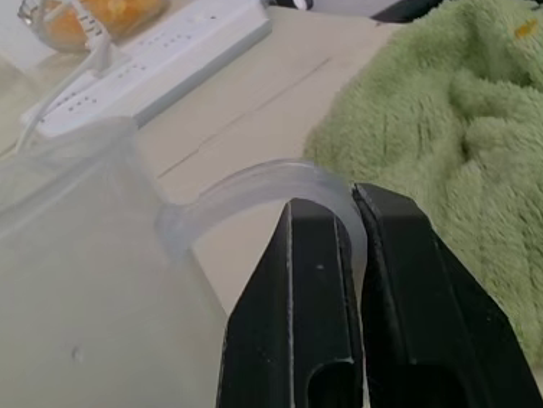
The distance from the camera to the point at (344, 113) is 22 centimeters.
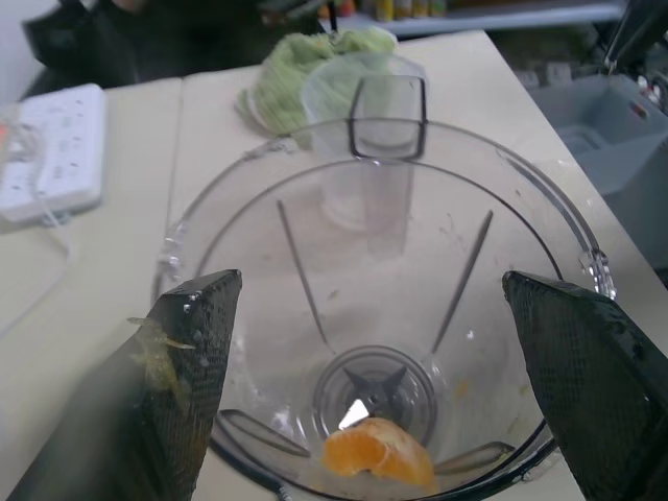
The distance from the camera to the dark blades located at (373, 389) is 26 centimeters.
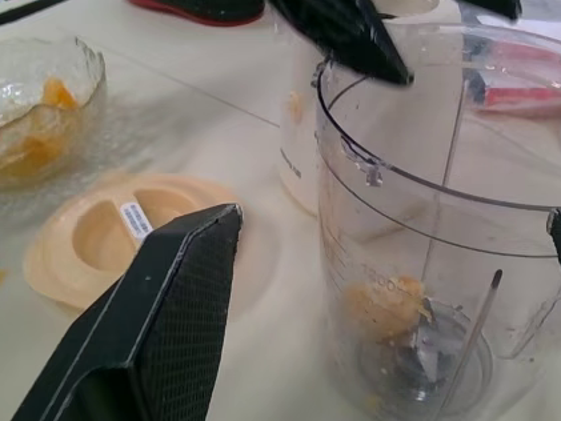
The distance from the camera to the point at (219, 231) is 9 centimeters.
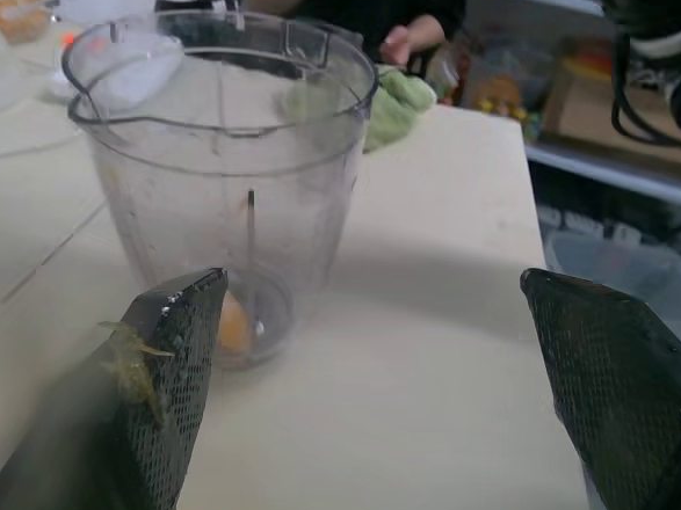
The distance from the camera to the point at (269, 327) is 26 centimeters.
